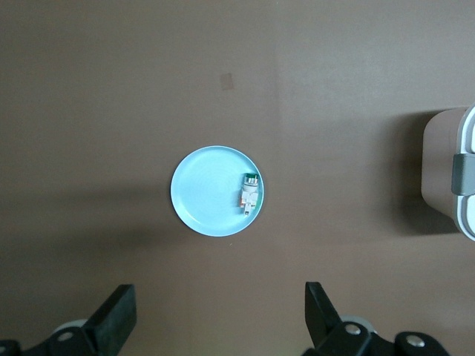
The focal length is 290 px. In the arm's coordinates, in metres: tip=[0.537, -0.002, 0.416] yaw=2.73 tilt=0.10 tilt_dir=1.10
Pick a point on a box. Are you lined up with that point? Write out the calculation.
Box: at (453, 174)
Spot straight below the gripper: (236, 172)
Gap right in the picture ≈ 0.339 m
Gap up in the picture ≈ 0.014 m
Picture right, in the arm's axes = (cos(yaw), sin(yaw)) = (cos(2.73), sin(2.73)) = (-0.916, 0.400)
Picture up, in the arm's axes = (-sin(yaw), cos(yaw)) = (-0.400, -0.916)
Move = gap right * picture right + gap up * picture up = 0.339 * (-0.916, 0.400) + 0.014 * (-0.400, -0.916) = (-0.316, 0.123) m
Target = tip + move = (0.537, -0.002) + (-0.316, 0.123) = (0.221, 0.121) m
Length of the move = sqrt((-0.316)^2 + 0.123^2) = 0.339 m
Lined up (within 0.02 m)? 0.339 >= 0.02, so no
